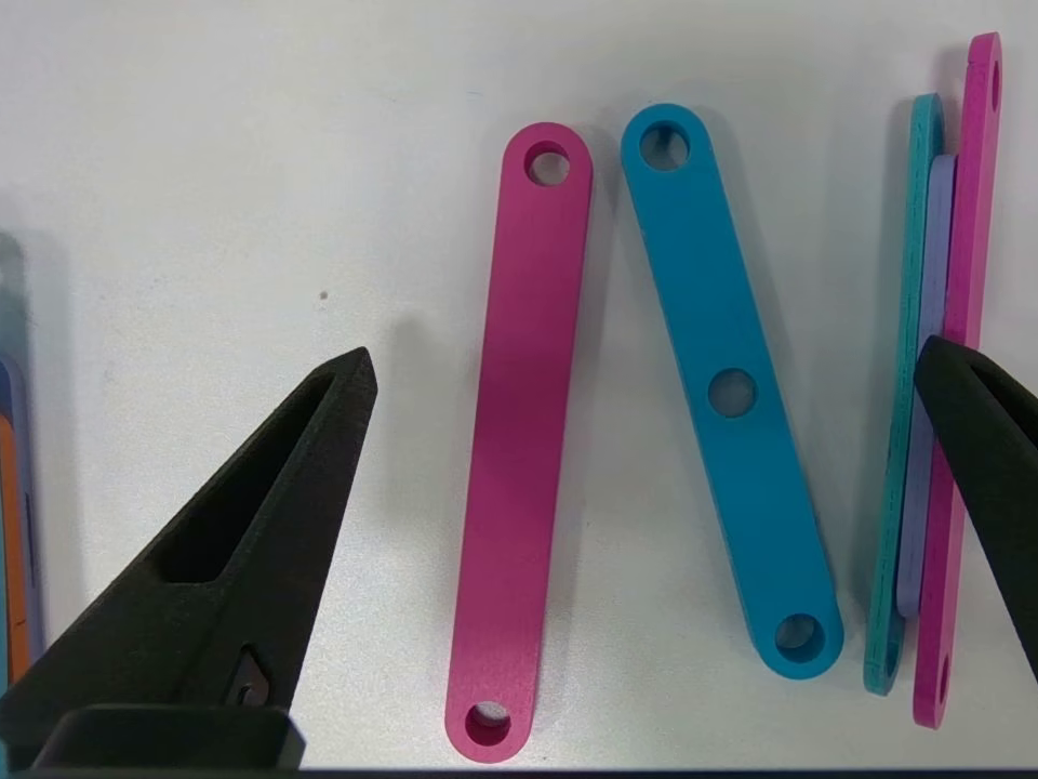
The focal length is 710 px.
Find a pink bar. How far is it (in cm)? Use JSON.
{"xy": [541, 212], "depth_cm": 14.0}
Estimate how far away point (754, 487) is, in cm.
13.9
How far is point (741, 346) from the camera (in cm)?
13.9
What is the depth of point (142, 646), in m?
0.07
